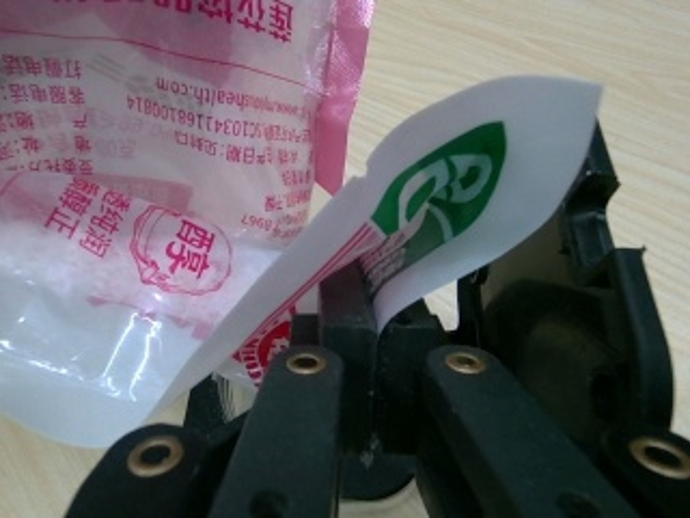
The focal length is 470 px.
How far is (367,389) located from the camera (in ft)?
0.263

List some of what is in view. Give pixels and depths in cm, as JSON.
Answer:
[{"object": "green logo", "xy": [466, 184], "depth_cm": 7.5}]

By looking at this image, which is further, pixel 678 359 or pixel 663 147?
pixel 663 147

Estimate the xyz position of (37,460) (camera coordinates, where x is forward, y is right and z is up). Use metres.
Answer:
(0.223, -0.153, -0.100)

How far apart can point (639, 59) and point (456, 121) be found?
327mm

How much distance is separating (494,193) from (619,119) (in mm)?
275

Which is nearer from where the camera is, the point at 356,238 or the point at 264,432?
the point at 264,432

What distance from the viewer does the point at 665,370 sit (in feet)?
0.206

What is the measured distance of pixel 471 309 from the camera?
0.122 metres

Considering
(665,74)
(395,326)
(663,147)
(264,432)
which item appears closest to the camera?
(264,432)

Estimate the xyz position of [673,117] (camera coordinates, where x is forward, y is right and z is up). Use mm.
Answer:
(291, 197, 85)

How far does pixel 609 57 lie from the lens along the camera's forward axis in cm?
32.3

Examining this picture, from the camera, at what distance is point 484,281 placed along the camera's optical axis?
4.34 inches

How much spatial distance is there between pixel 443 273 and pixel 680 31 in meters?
0.360

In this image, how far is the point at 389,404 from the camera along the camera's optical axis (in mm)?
82

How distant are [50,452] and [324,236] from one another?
22.2 centimetres

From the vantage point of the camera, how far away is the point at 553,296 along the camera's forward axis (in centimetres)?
8.0

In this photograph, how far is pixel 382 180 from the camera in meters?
0.080
